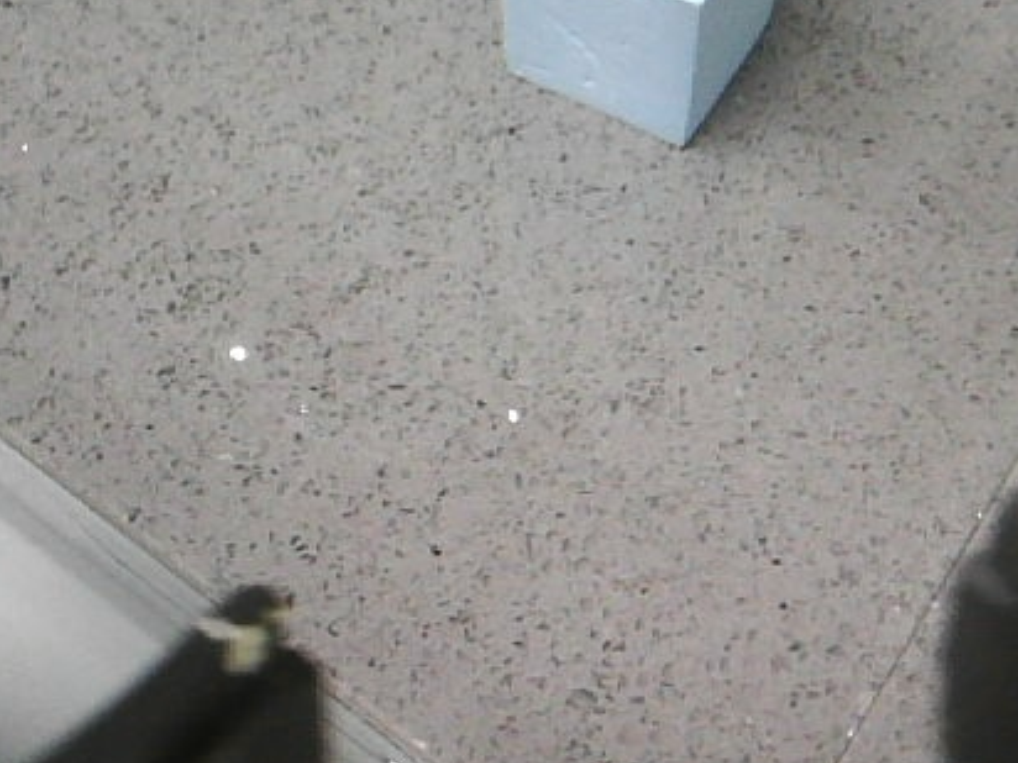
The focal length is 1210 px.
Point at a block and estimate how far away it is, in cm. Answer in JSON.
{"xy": [646, 45], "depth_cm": 32.2}
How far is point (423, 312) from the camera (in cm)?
32.2
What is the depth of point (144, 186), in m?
0.341
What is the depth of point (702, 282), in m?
0.329
